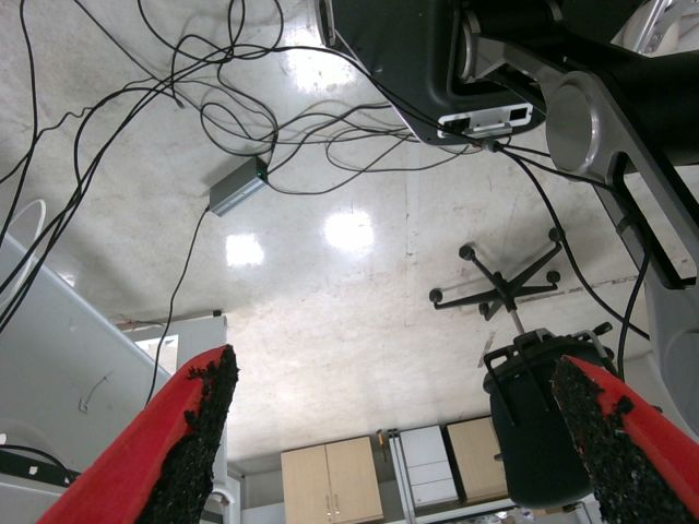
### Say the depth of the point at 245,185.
roughly 1.262 meters

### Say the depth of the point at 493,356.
roughly 1.877 meters

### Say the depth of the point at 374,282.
roughly 2.002 meters

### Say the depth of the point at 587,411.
roughly 0.086 meters

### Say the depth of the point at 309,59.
roughly 1.096 meters

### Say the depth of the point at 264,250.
roughly 1.687 meters

